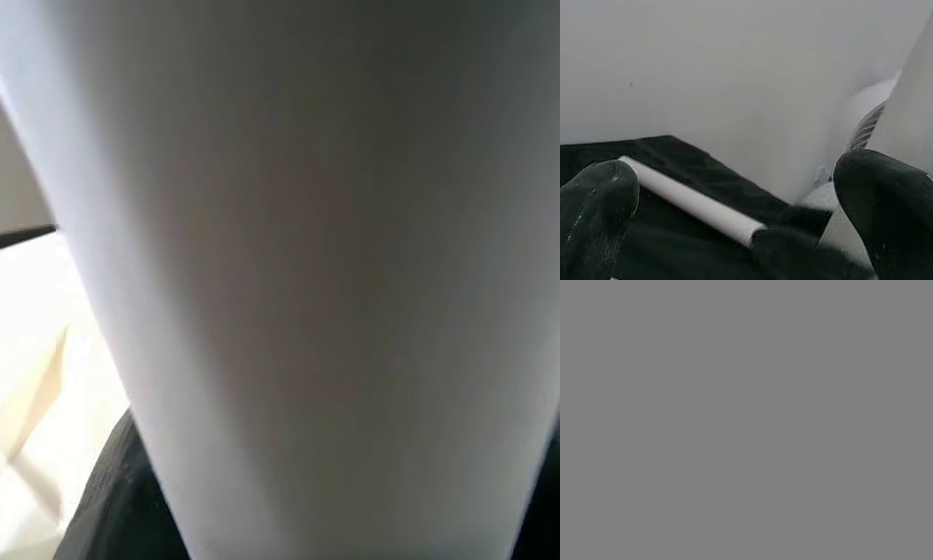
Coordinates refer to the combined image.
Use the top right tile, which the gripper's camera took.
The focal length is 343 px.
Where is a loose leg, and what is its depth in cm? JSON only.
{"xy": [687, 200], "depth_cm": 44.8}
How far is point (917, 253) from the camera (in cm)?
6.7
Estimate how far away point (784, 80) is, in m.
0.828
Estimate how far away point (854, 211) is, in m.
0.089
